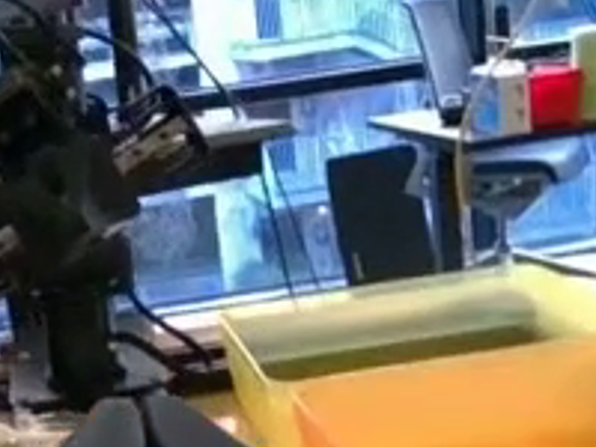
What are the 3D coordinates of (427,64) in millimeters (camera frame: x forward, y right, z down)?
(3332, 392, -511)

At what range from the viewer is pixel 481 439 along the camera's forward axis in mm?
625

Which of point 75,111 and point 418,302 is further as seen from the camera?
point 418,302

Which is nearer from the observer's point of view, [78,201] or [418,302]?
[78,201]

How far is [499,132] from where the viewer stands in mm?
2485

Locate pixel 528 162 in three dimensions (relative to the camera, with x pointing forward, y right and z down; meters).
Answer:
(3.187, 0.669, -0.181)

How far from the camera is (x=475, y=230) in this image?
10.527 ft

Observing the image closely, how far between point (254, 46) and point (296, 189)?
56.1 centimetres

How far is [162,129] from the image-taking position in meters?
0.61

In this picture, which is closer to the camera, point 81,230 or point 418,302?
point 81,230

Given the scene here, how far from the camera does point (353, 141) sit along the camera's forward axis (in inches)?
151.37

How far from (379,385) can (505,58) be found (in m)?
2.06

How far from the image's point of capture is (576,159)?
3.90 meters

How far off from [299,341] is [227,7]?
9.961ft

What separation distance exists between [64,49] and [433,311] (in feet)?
1.19

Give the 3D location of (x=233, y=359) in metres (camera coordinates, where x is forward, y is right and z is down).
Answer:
(0.719, -0.048, 0.100)

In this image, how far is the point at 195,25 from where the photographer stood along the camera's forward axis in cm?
365.6

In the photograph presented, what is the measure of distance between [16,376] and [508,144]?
1905mm

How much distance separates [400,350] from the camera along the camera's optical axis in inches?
31.77

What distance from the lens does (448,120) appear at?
9.239 ft

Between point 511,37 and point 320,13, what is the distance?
67.1 cm
